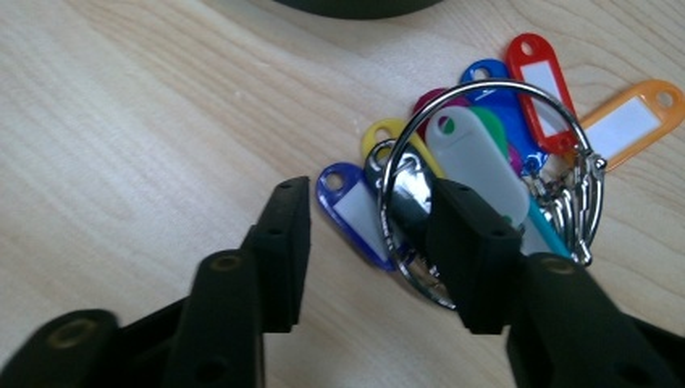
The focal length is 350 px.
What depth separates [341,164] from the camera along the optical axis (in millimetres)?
131

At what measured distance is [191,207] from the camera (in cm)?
13.2

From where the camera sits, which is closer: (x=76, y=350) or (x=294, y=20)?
(x=76, y=350)

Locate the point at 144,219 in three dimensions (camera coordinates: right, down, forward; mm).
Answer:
(-74, 9, 131)

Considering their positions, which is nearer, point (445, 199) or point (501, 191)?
point (445, 199)

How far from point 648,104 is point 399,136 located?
0.324 feet

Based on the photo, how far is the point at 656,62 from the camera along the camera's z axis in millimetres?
141

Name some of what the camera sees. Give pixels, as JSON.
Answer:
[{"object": "metal ring", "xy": [598, 207]}]

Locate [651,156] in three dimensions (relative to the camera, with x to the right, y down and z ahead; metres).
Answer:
(0.126, -0.015, 0.142)

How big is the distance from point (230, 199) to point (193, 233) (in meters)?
0.02

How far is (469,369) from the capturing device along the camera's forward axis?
0.14m

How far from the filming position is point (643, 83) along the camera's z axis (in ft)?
0.44

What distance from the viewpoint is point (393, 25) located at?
133 millimetres

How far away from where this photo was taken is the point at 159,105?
130mm

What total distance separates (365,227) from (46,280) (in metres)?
0.12

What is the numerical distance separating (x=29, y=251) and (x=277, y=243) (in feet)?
0.39

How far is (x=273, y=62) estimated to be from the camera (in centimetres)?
13.1

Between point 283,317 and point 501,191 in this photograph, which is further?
point 501,191
